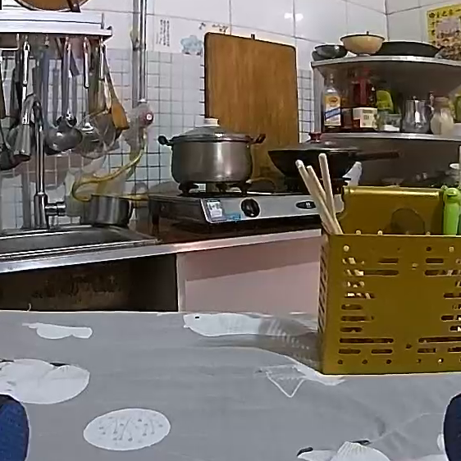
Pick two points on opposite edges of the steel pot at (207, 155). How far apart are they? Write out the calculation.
Real size ≈ 17.6 cm
Edge pixels: (211, 124), (213, 183)
Apparent size = sqrt((213 - 211)^2 + (183 - 124)^2) = 59 px
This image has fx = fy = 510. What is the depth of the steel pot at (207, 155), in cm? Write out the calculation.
Depth = focal length * real size / apparent size = 510 * 17.6 / 59 = 152.1 cm
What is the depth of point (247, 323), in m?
0.565
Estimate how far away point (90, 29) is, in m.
1.476
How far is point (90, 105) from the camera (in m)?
1.553
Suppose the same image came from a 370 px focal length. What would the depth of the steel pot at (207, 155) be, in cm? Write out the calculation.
Depth = focal length * real size / apparent size = 370 * 17.6 / 59 = 110.4 cm
